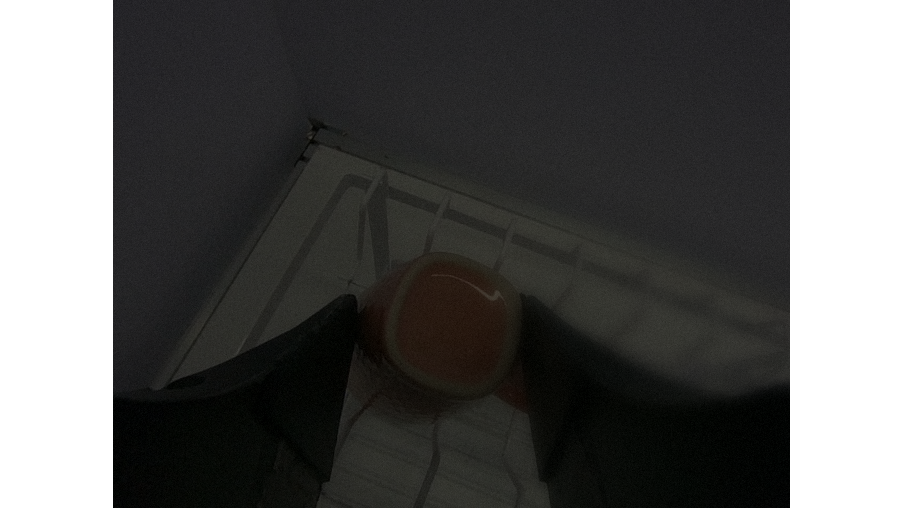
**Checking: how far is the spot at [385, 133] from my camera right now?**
54.2 cm

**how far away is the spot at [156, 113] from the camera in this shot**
33.8 cm

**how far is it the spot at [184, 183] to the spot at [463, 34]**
30.2 cm

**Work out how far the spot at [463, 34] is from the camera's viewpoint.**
38.1 cm

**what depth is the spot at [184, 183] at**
39.4 cm

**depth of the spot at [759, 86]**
32.9 cm

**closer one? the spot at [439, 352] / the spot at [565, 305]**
The spot at [439, 352]

